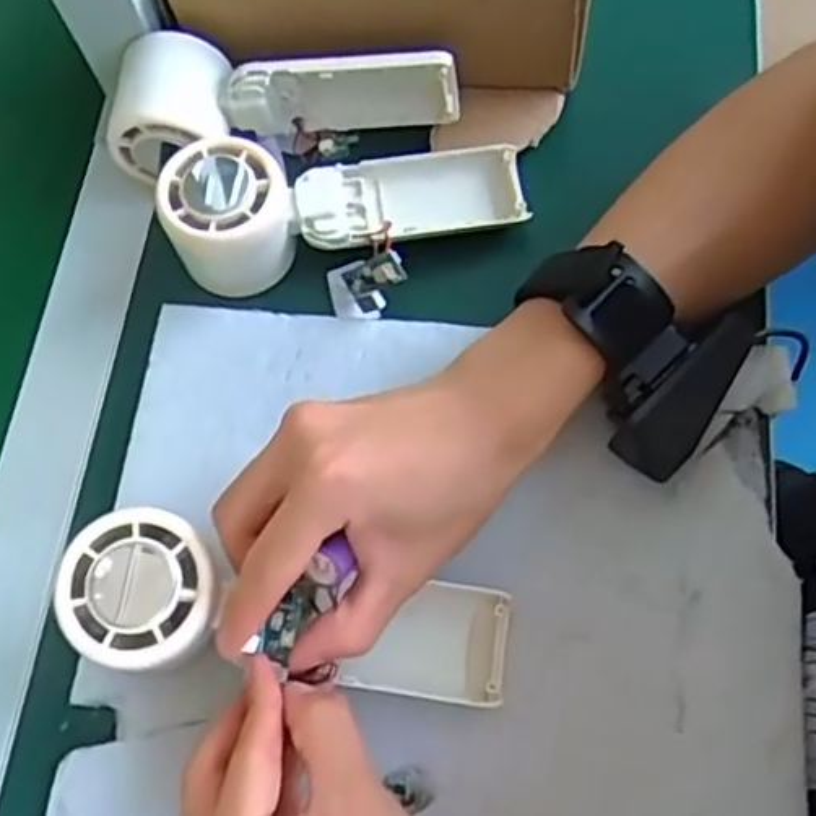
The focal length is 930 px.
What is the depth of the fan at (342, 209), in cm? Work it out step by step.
Edges: (164, 232), (512, 147)
Actual size ≈ 16.8 cm
Size in pixels = √((512 − 164)² + (232 − 147)²) = 358 px
Depth = focal length × actual size / size in pixels = 930 × 16.8 / 358 = 43.6 cm
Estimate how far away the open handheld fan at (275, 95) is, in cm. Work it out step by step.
Edges: (107, 128), (452, 56)
Actual size ≈ 17.1 cm
Size in pixels = √((452 − 107)² + (128 − 56)²) = 352 px
Depth = focal length × actual size / size in pixels = 930 × 17.1 / 352 = 45.2 cm
